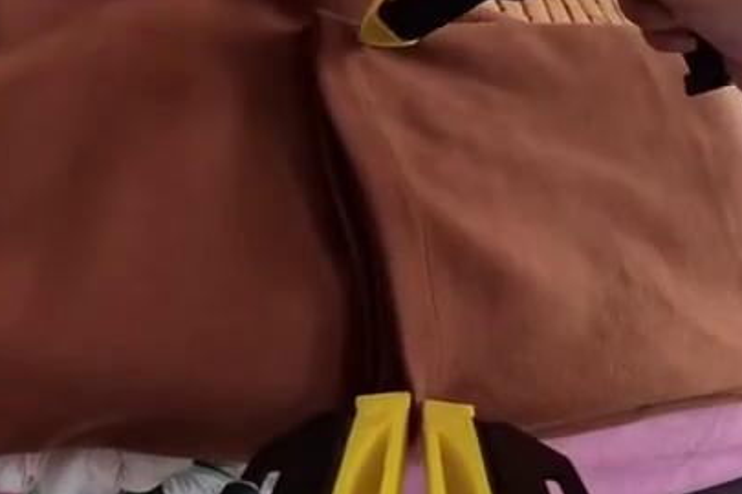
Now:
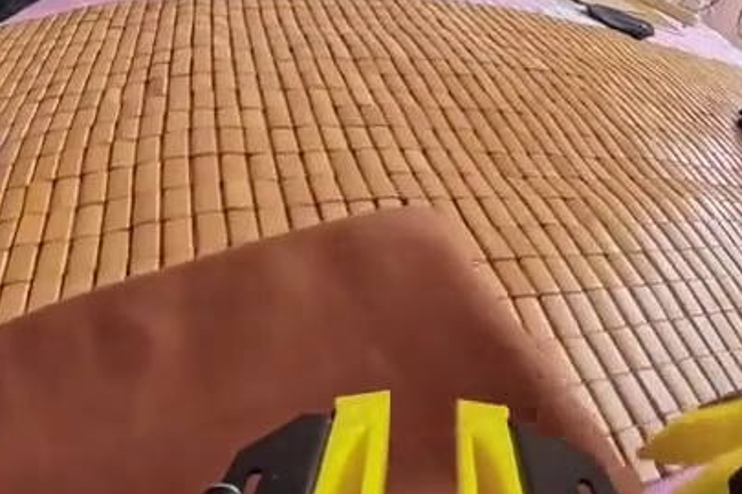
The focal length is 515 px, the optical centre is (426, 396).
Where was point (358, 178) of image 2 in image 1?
out of view
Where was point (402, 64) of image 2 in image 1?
out of view
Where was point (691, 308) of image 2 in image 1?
hidden
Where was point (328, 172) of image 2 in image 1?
out of view
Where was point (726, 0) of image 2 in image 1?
out of view
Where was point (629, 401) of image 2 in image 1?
hidden
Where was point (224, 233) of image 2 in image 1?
out of view
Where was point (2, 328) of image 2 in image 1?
out of view
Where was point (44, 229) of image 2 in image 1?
out of view
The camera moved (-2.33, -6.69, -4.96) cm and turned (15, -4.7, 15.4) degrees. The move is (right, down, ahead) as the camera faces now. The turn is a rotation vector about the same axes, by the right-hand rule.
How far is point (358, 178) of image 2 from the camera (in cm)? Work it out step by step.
Match in image 1: out of view, so can't triangulate
Depth ≈ 45.0 cm
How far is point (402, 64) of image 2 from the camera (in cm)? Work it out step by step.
Match in image 1: out of view, so can't triangulate
Depth ≈ 59.9 cm
